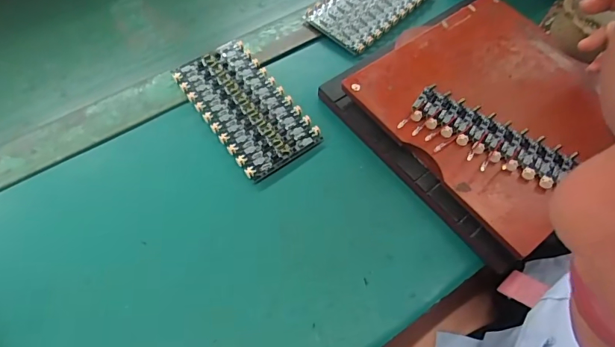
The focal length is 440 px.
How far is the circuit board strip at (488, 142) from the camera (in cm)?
40.3
